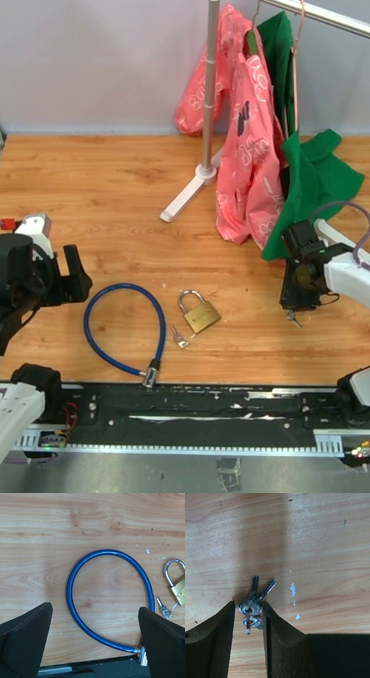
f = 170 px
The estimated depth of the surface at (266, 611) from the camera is 11.9 centimetres.
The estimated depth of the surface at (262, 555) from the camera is 12.2 centimetres.
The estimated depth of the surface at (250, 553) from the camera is 12.1 centimetres.
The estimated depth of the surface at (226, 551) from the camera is 11.9 centimetres.
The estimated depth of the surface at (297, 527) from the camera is 11.3 centimetres.
